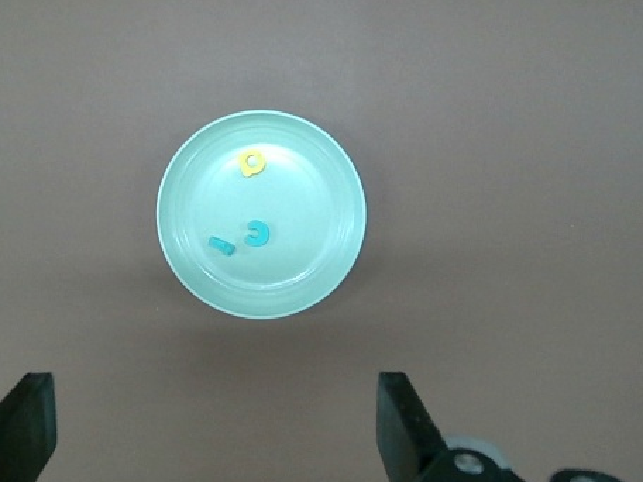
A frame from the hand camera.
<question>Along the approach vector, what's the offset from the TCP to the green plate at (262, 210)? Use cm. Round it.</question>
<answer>The approach-axis offset between the TCP and the green plate is 37 cm.</answer>
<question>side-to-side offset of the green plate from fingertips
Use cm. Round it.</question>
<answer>The horizontal offset in the image from the tool tip to the green plate is 2 cm to the right.</answer>
